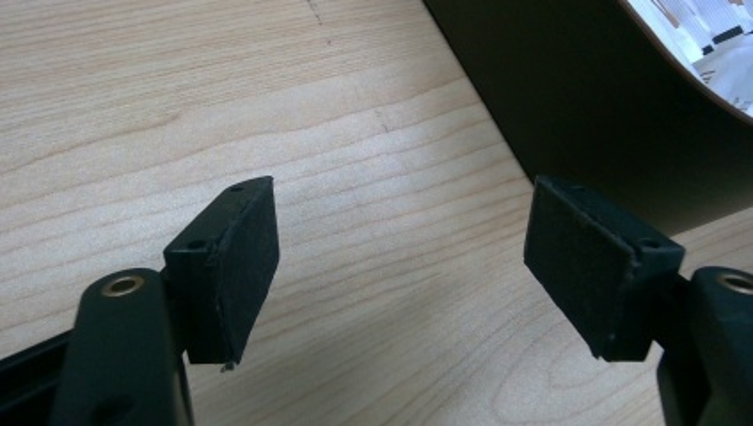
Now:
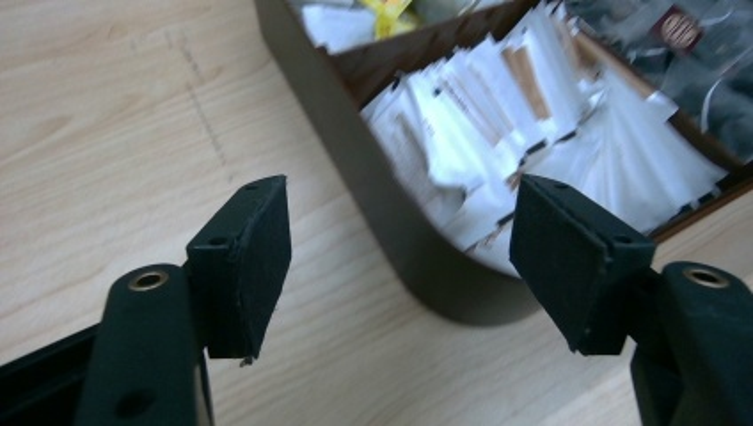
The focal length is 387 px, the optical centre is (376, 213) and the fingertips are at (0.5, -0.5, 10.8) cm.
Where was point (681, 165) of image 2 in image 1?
out of view
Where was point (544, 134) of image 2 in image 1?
[736, 21]
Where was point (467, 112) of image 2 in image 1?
out of view
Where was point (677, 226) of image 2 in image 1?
out of view
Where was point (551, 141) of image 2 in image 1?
[745, 30]
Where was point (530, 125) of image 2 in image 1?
[718, 11]
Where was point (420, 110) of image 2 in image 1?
out of view
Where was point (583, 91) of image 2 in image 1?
out of view
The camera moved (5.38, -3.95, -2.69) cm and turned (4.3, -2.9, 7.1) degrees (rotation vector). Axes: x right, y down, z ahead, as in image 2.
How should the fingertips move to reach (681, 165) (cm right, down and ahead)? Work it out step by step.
Match in image 1: out of view, so can't triangulate
Estimated depth: about 14.2 cm
Right of the camera = (x - centre x) * depth / focal length = (681 - 376) * 14.2 / 387 = 11.2 cm
Down from the camera = (y - centre y) * depth / focal length = (165 - 213) * 14.2 / 387 = -1.8 cm
Offset = (right, down, depth) - fingertips = (11.2, -1.8, 14.2) - (0.5, -0.5, 10.8) = (10.7, -1.3, 3.4) cm
Between the fingers? no
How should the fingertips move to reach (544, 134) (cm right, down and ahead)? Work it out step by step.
Match in image 1: (736, 21)
Lens distortion: small
Corrected for the turn = (736, 21) rotated by (-4.3, 2.9, -7.1) degrees = (734, 4)
Disparity in x = 734 - 544 = 190 px
Pixels from centre = 734 - 376 = 358 px
Depth = (focal length * move right - pixels from centre * move ahead) / disparity = (387 * 5.38 - 358 * (-2.69)) / 190 = (2082.06 - (-963.02)) / 190 = 3045.08 / 190 = 16.0 cm
Right of the camera = (x - centre x) * depth / focal length = (544 - 376) * 16.0 / 387 = 6.9 cm
Down from the camera = (y - centre y) * depth / focal length = (134 - 213) * 16.0 / 387 = -3.3 cm
Offset = (right, down, depth) - fingertips = (6.9, -3.3, 16.0) - (0.5, -0.5, 10.8) = (6.4, -2.8, 5.2) cm
Between the fingers? no
